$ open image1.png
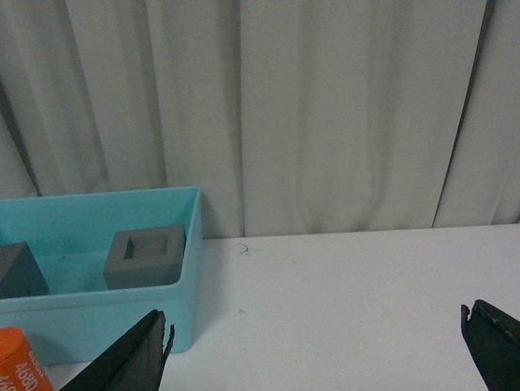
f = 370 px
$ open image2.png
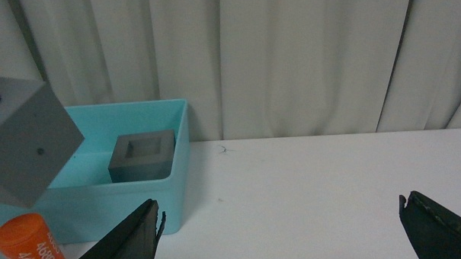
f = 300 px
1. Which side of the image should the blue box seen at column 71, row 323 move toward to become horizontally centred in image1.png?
right
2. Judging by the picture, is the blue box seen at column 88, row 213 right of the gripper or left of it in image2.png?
left
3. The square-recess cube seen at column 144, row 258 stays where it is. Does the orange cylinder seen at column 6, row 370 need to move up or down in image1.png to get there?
up
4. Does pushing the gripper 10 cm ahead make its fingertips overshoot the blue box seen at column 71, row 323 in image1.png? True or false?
False
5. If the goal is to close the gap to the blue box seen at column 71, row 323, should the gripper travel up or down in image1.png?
down
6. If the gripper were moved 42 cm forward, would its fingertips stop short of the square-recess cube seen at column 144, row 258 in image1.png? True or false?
False
